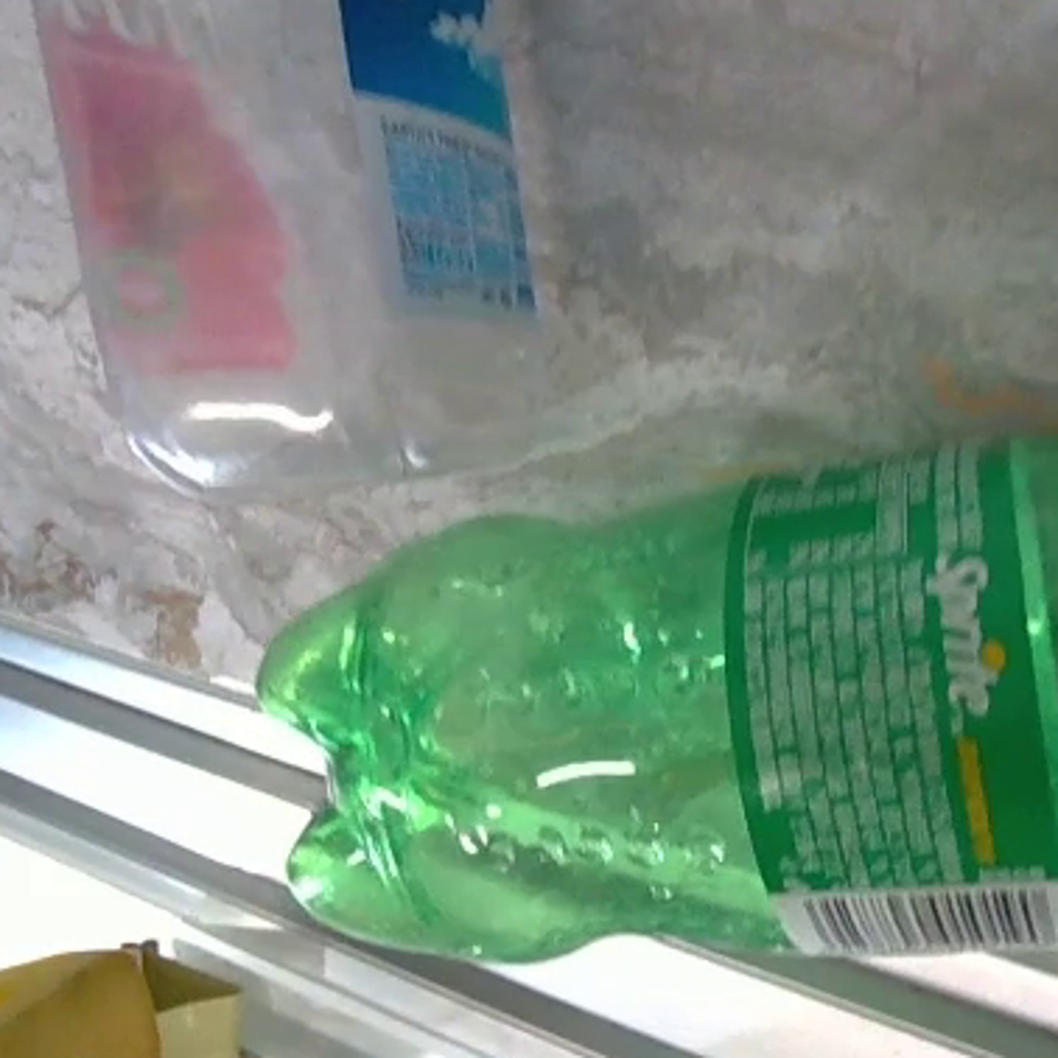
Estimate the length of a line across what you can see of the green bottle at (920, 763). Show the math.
Physical size ≈ 5.4 cm
Edges: (912, 458), (926, 951)
Size in pixels = √((926 - 912)² + (951 - 458)²) = 493 px
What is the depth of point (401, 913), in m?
0.139
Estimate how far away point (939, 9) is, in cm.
14.7
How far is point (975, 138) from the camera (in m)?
0.148
